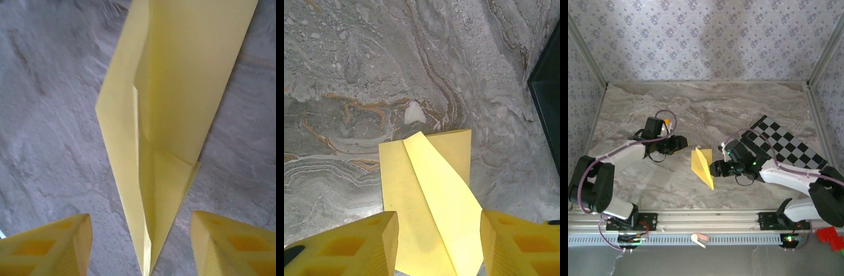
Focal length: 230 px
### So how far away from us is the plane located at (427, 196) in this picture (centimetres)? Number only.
19.0

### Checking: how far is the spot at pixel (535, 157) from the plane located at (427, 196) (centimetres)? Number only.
23.4

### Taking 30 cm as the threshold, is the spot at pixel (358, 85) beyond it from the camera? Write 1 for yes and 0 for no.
0

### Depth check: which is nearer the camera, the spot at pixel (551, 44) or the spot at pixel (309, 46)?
spot at pixel (309, 46)

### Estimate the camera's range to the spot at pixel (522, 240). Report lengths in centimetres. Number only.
6.8

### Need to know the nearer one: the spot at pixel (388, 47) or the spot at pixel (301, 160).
spot at pixel (301, 160)

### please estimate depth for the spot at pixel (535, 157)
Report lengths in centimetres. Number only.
34.5

